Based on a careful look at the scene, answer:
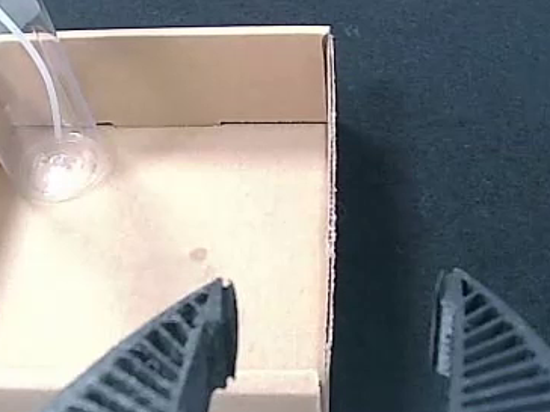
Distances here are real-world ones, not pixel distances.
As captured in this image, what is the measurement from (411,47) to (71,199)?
16.3 centimetres

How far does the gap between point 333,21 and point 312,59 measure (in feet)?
0.255

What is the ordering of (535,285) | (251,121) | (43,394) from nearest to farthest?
(43,394) → (535,285) → (251,121)

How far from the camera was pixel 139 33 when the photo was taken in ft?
0.828

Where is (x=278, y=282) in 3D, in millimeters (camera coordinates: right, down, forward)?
(1, 27, 244)

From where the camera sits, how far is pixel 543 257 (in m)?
0.242

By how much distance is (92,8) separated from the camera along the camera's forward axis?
1.142ft

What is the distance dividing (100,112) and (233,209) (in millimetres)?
74

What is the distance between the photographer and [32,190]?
26.7 centimetres

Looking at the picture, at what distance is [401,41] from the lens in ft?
1.024

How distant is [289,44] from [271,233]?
0.231ft

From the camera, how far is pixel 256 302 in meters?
0.240

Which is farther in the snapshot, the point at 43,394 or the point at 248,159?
the point at 248,159

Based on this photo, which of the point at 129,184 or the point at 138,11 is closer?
the point at 129,184

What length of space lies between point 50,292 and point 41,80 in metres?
0.076

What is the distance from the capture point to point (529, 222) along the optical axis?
250mm

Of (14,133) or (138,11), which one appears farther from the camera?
(138,11)

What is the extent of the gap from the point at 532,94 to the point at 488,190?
5.6 cm

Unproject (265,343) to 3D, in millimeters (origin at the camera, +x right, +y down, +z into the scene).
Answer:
(-3, 46, 231)

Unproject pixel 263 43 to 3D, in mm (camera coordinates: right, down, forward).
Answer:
(-4, -60, 251)

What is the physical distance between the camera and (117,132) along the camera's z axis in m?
0.294

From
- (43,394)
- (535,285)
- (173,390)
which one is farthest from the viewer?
(535,285)

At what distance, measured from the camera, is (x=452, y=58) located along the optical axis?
30.3cm
